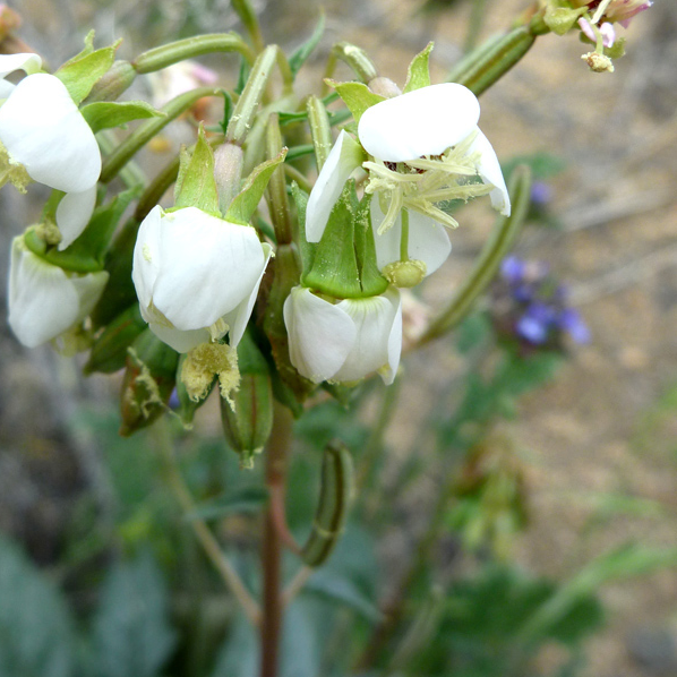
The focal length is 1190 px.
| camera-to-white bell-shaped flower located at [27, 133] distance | 8.1 centimetres |
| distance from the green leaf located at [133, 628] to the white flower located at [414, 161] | 12.1 centimetres |
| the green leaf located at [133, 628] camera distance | 17.7 centimetres |
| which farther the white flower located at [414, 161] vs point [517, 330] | Point [517, 330] |
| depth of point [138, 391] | 9.2 centimetres |
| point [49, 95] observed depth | 8.3 centimetres |
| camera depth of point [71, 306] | 9.2 centimetres |
